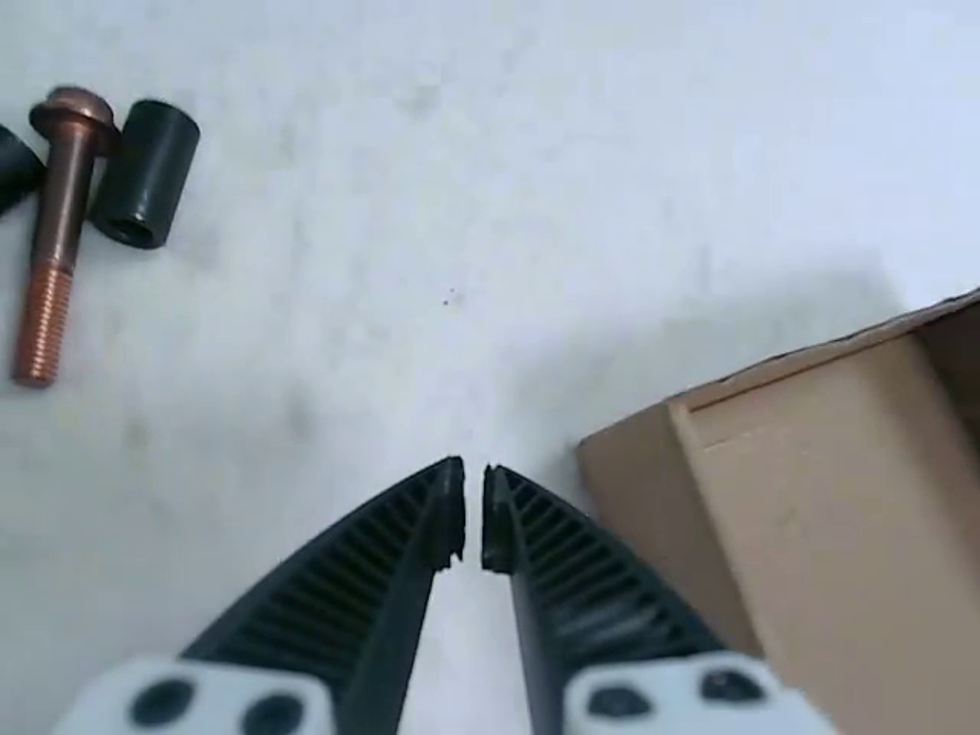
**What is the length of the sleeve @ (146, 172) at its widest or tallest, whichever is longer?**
~37 mm.

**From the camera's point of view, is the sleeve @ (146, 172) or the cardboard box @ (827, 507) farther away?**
The cardboard box.

